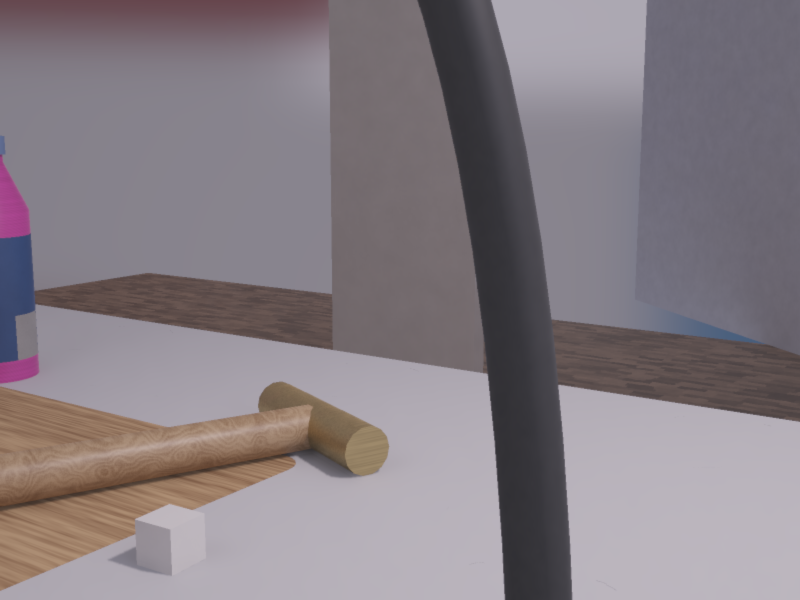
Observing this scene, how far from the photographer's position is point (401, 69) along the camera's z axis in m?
2.988

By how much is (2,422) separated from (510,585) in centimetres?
50.6

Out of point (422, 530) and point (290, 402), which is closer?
point (422, 530)

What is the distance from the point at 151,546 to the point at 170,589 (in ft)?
0.078

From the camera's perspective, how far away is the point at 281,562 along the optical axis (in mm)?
427

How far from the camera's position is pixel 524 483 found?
0.634ft

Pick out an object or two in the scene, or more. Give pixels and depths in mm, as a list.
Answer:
- cube (170,539): 412 mm

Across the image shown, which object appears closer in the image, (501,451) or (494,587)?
(501,451)

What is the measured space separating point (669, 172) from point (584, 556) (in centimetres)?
520.5

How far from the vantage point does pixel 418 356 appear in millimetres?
3102

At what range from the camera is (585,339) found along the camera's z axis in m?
4.746

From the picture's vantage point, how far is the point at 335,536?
1.490 feet

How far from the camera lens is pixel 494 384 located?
0.194 metres

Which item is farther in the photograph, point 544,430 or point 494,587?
point 494,587

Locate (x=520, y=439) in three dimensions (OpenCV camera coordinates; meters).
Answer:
(0.023, 0.027, 0.192)

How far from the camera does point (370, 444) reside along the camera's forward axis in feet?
1.742

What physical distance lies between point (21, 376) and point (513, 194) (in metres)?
0.621

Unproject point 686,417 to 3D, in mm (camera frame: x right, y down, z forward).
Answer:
(181, 74, 638)
